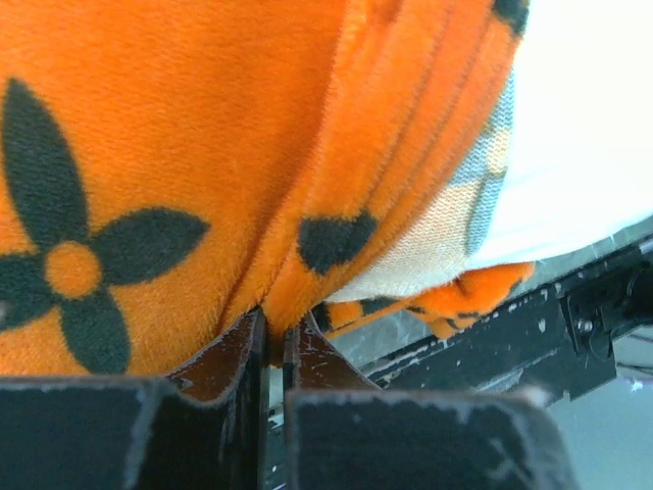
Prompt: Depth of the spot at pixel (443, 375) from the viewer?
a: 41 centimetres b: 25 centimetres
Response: a

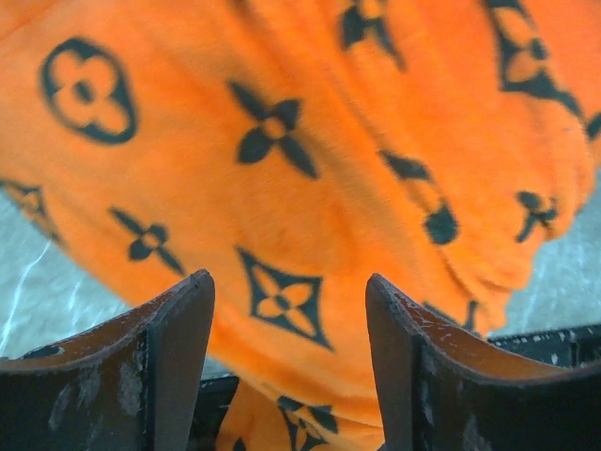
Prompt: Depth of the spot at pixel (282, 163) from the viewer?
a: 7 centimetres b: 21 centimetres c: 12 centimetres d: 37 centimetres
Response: b

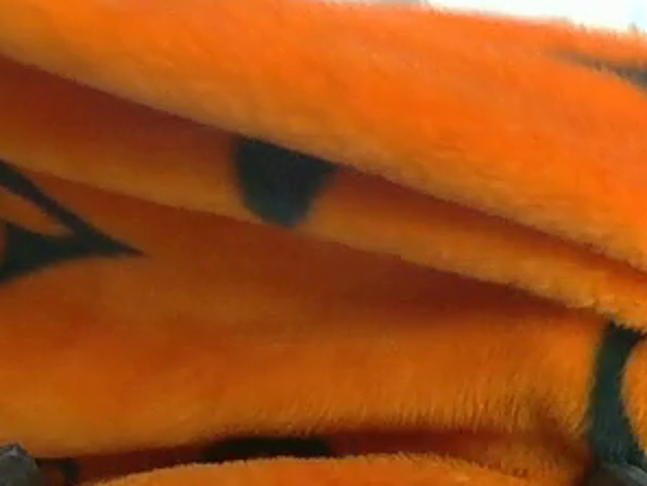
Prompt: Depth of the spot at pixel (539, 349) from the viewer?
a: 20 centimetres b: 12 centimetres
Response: b

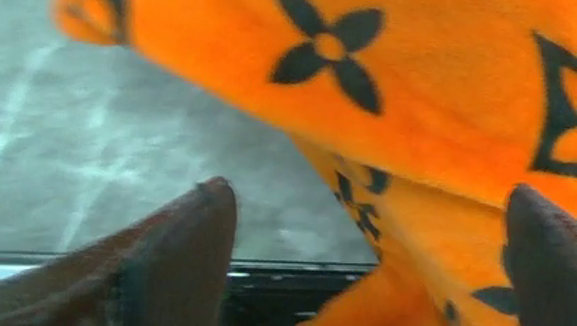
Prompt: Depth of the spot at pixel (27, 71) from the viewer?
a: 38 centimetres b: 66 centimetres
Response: a

